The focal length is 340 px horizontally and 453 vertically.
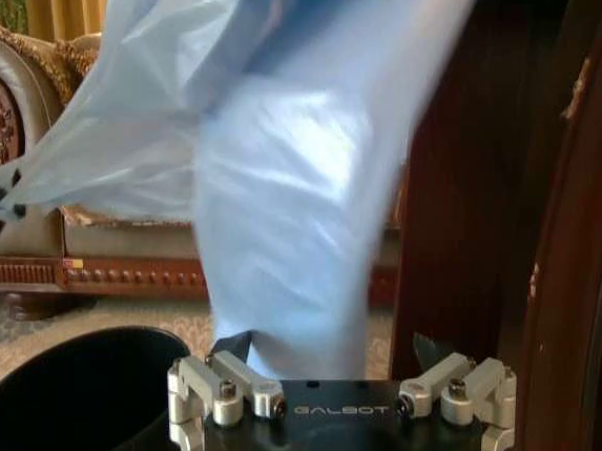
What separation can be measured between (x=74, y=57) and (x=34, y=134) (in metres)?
0.193

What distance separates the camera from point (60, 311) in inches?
42.84

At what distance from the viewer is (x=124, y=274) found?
99.9 cm

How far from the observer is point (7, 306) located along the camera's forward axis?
3.607ft

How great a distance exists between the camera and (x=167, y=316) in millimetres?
1078

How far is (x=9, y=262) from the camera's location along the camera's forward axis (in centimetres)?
98.7

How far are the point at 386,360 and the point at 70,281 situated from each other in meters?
0.909

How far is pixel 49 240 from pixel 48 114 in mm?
263

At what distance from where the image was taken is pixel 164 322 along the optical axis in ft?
3.470

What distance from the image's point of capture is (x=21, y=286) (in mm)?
994

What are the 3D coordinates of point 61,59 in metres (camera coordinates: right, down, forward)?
(-0.666, -0.346, 0.967)

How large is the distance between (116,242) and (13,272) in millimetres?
298

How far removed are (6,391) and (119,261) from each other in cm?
62.5

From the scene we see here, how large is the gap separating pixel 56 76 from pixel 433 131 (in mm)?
980

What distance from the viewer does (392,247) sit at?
97.6cm

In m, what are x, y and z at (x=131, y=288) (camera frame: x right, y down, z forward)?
(-0.492, 0.138, 1.006)

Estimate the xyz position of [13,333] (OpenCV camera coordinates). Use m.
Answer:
(-0.817, 0.231, 0.987)

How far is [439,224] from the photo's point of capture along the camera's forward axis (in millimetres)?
580
